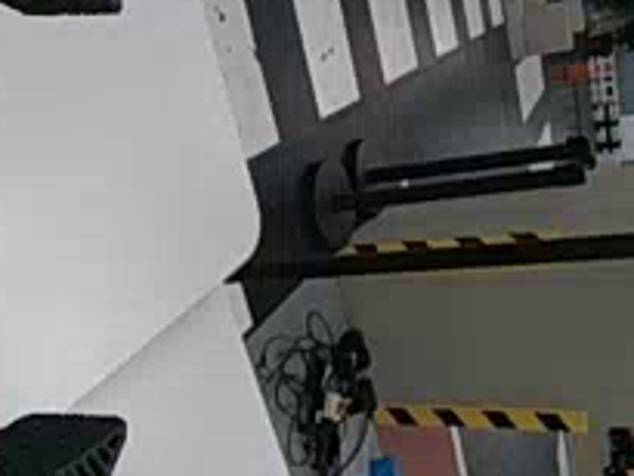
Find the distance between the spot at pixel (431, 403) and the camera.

approximately 247.0cm

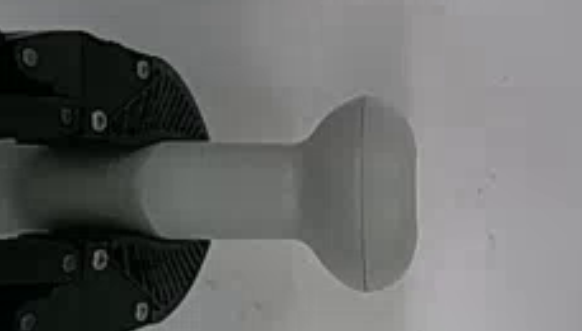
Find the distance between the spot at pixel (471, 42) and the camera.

approximately 30.8cm

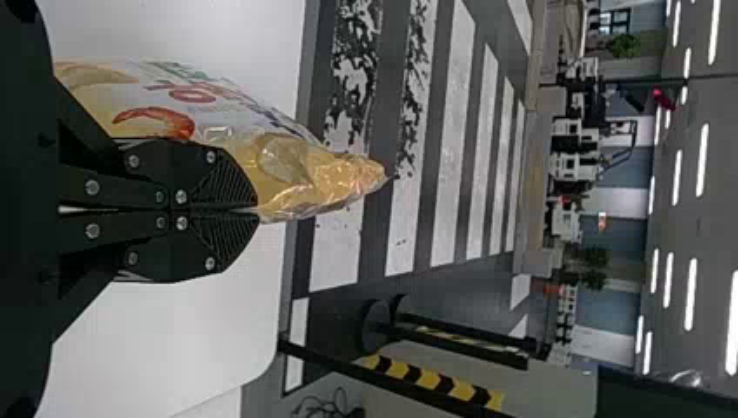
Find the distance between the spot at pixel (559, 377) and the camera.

approximately 223.3cm

